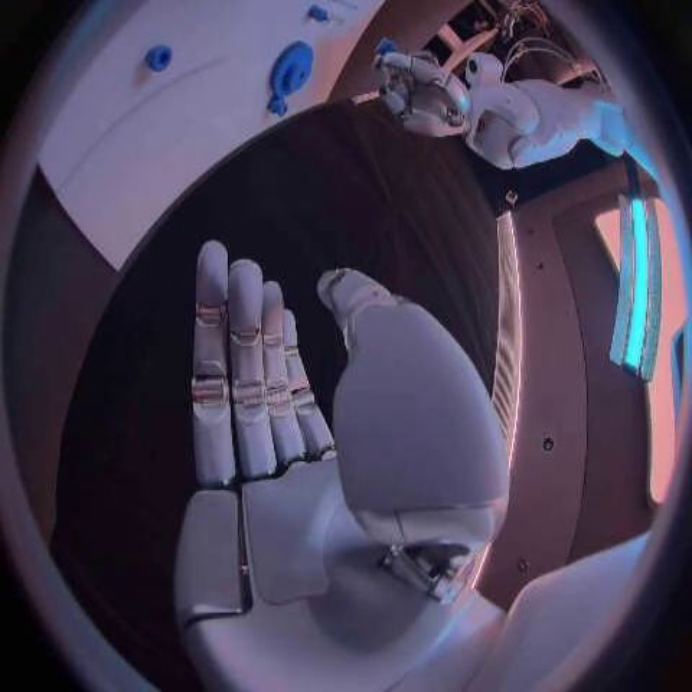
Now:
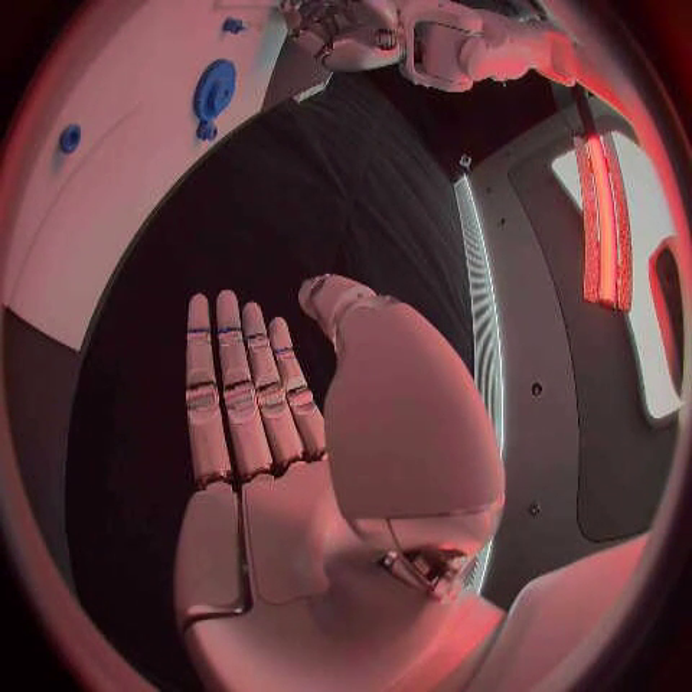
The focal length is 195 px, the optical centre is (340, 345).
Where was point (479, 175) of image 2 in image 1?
[523, 214]
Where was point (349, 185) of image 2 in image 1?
[395, 194]
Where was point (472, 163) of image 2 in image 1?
[517, 201]
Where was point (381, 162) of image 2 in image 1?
[428, 179]
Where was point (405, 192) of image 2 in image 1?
[448, 214]
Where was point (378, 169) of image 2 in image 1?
[425, 185]
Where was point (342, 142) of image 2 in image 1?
[393, 150]
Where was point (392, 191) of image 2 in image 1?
[436, 210]
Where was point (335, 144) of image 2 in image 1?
[386, 152]
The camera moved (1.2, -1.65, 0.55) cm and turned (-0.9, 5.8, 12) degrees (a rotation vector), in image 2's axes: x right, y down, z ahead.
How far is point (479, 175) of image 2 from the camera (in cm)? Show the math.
Match in image 1: (523, 214)
Lens distortion: too large to triangulate
Depth by eye ≈ 177.1 cm
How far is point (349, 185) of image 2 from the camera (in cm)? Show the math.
Match in image 1: (395, 194)
Lens distortion: too large to triangulate
Depth by eye ≈ 85.9 cm
